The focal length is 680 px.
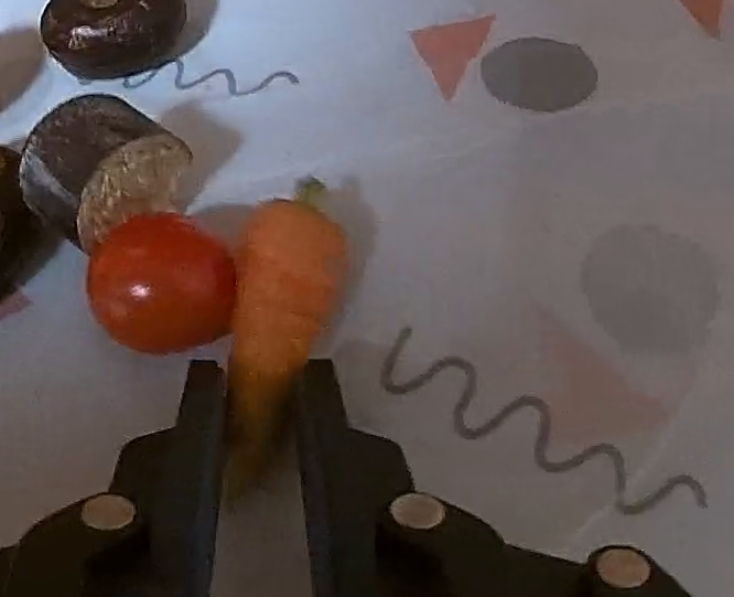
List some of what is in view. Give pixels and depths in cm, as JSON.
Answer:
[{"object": "carrot", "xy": [288, 289], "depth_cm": 12.5}, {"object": "tomato", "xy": [161, 281], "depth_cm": 12.2}]

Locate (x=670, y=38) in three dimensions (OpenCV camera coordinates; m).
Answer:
(0.088, -0.068, 0.167)

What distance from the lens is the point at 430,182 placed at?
15.3 cm

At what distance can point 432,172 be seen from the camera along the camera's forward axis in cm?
15.4

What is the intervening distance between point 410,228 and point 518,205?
25 millimetres

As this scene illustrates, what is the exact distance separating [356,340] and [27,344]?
0.074 m

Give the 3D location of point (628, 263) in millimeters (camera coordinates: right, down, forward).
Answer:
(56, -6, 139)

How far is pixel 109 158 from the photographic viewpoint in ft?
0.404

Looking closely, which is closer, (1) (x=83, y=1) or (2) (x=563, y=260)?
(2) (x=563, y=260)

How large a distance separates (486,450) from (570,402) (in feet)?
0.061

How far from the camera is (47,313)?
14.3 cm

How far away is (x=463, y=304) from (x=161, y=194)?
6.7cm

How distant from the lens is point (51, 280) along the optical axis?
0.147 m

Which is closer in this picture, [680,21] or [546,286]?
[546,286]

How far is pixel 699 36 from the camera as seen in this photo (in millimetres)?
167

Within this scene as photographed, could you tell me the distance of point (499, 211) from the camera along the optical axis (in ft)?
0.483

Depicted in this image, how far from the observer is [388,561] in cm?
7.8
